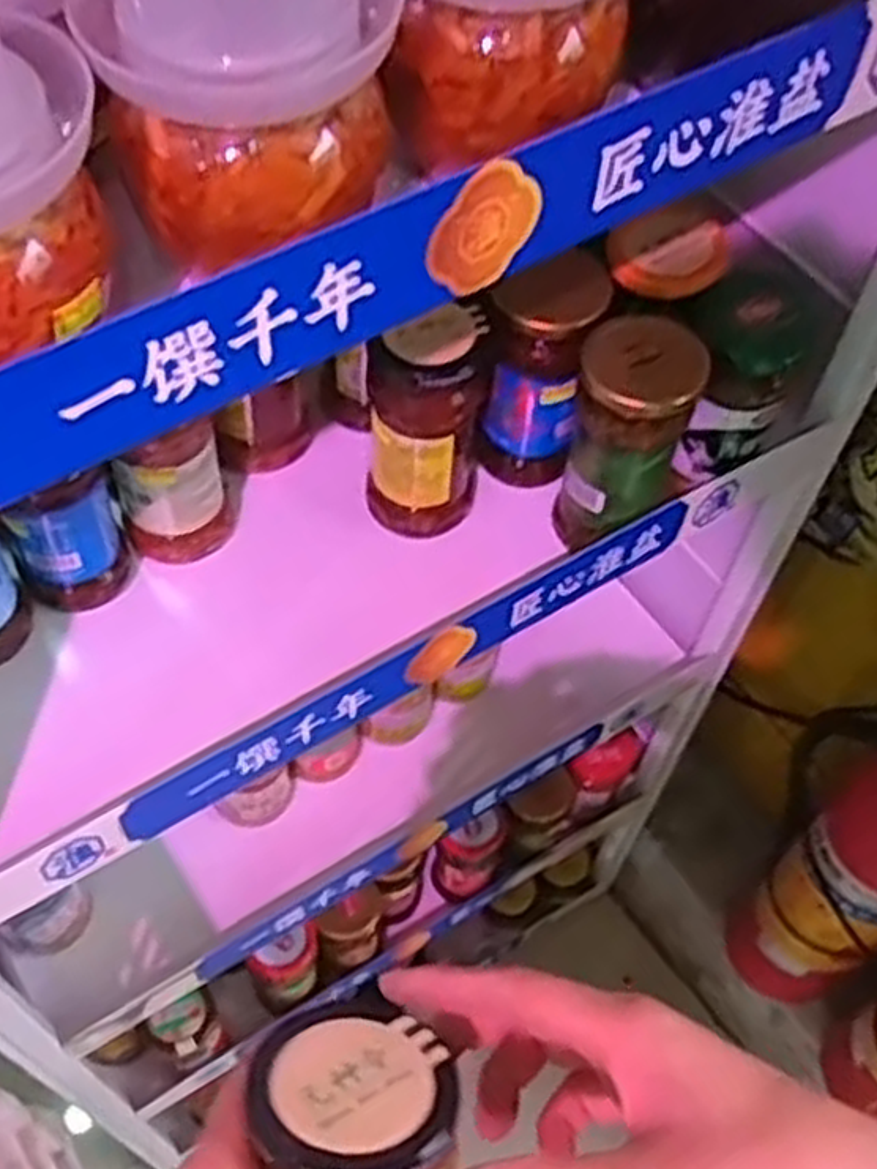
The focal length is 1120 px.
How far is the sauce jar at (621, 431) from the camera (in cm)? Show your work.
Opposite edges: (636, 313), (595, 541)
Real size ≈ 12.9 cm
Apparent size = √((636 - 595)² + (541 - 313)²) = 232 px
Distance from the camera = focal length · real size / apparent size = 1120 · 12.9 / 232 = 62.3 cm
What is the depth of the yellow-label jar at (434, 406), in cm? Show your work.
Opposite edges: (433, 310), (427, 537)
Real size ≈ 12.8 cm
Apparent size = √((433 - 427)² + (537 - 310)²) = 227 px
Distance from the camera = focal length · real size / apparent size = 1120 · 12.8 / 227 = 63.2 cm
